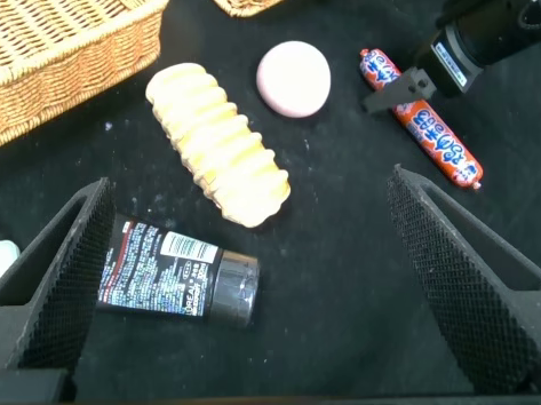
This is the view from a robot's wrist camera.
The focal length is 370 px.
I'm about to grab the ridged bread roll. How wide is it?
=> Around 2.4 in.
For this image, determine the depth of the ridged bread roll.
=> Around 10.8 in.
